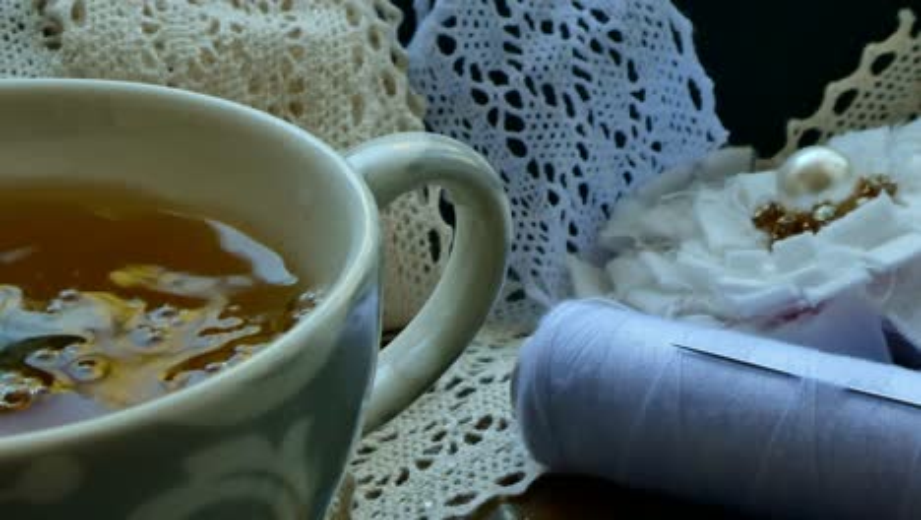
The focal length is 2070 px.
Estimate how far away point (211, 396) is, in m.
0.267
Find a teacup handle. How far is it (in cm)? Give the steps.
Pixel: (461, 266)
Endpoints: (422, 392), (449, 140)
Span in the image = sqrt((449 - 422)^2 + (392 - 140)^2) = 253 px
Physical span ≈ 4.0 cm
Distance = focal length * physical span / span in the image = 2070 * 4.0 / 253 = 32.7 cm
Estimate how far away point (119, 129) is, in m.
0.323
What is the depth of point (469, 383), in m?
0.436
